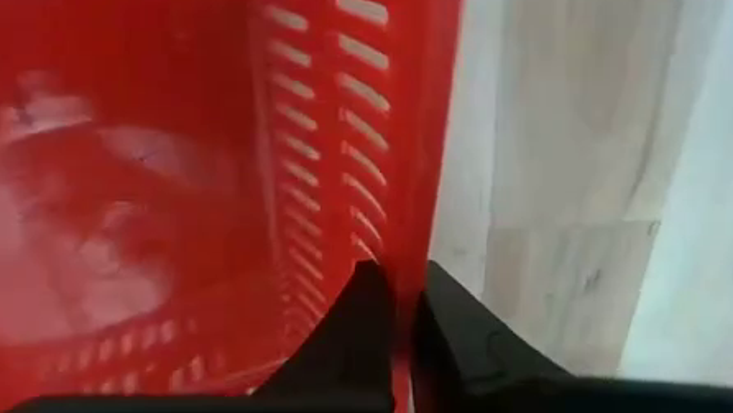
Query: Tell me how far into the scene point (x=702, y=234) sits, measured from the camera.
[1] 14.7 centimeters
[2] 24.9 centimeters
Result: 1
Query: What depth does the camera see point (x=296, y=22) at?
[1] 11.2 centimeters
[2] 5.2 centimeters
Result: 1
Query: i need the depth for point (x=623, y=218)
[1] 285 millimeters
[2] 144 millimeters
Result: 2
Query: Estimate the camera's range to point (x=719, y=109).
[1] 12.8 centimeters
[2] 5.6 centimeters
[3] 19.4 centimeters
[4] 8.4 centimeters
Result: 1
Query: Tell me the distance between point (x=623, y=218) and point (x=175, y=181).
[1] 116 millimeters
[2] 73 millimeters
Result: 1
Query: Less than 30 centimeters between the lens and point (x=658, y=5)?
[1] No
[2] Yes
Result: 2
